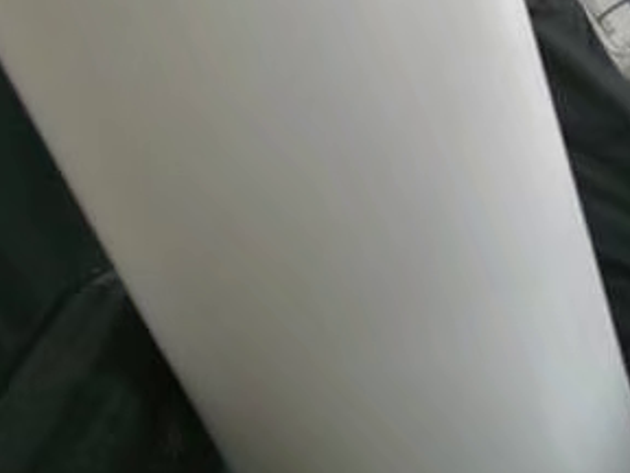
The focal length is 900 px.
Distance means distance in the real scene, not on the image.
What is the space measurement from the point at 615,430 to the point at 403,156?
0.114ft

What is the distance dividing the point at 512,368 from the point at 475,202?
0.58 inches

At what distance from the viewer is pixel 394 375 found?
0.207 feet

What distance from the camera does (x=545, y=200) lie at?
0.067 m

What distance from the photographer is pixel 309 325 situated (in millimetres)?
63

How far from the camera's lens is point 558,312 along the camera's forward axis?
70 mm

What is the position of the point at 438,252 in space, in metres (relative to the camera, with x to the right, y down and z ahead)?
(0.009, 0.001, 0.061)

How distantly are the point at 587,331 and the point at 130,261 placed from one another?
3.7 centimetres

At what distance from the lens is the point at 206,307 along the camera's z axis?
65mm

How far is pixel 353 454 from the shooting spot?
2.62 inches

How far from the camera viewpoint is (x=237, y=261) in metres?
0.062

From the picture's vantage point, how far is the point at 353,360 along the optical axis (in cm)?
6.3

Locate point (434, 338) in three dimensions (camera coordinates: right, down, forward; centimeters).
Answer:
(0.9, 0.7, 6.3)

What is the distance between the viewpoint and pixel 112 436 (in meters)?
0.065

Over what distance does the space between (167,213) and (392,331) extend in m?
0.017

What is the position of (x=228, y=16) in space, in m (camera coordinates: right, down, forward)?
(-0.005, -0.014, 0.056)

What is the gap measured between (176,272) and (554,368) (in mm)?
31

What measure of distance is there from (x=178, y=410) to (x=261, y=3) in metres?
0.034
